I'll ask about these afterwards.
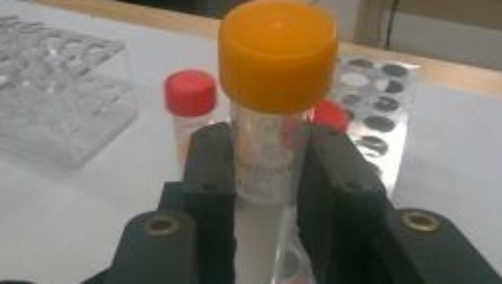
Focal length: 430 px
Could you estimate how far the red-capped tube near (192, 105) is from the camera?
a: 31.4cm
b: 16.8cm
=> b
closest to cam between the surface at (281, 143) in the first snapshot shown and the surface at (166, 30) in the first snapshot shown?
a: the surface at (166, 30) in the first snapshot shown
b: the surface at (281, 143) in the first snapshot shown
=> b
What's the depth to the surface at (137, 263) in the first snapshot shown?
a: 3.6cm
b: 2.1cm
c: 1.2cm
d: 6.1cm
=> d
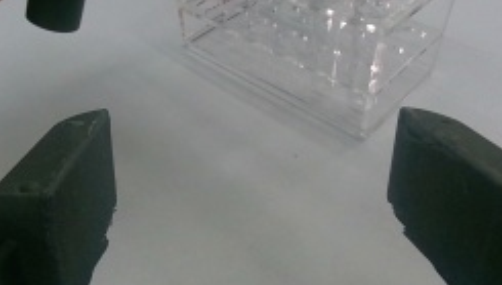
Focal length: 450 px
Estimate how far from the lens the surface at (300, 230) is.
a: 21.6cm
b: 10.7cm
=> a
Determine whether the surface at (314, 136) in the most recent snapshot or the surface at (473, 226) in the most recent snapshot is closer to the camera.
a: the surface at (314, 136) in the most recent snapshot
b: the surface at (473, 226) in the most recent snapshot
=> b
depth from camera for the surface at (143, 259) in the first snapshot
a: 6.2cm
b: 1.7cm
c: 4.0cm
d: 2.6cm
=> a
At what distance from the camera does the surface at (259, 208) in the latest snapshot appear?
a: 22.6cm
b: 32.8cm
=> a
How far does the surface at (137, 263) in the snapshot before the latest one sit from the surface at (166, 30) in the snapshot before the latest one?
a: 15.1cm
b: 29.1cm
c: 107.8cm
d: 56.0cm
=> d
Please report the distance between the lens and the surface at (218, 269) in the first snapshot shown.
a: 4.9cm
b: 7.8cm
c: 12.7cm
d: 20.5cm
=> b
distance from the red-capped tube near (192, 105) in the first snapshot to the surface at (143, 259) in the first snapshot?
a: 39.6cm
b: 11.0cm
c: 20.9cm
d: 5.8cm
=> b
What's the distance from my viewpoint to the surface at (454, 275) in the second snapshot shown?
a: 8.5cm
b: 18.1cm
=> a
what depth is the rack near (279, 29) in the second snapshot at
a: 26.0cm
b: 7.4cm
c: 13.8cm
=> a
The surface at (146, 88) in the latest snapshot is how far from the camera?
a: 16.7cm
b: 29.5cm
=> b
